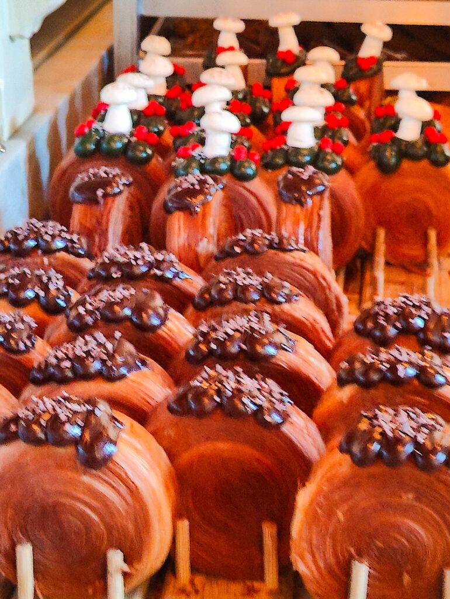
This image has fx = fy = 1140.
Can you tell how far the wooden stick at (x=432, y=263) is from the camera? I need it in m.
I'd estimate 1.033m.
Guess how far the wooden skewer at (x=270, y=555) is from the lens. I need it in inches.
The camera is 24.9in from the wooden skewer at (x=270, y=555).
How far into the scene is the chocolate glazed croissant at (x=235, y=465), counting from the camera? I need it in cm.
Looks like 62.0cm.
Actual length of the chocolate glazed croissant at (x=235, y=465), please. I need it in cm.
I make the chocolate glazed croissant at (x=235, y=465) about 11.4cm.
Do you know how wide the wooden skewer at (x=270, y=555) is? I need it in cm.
Around 0.8cm across.
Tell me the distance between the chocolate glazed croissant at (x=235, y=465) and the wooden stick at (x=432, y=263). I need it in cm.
They're about 46.9cm apart.
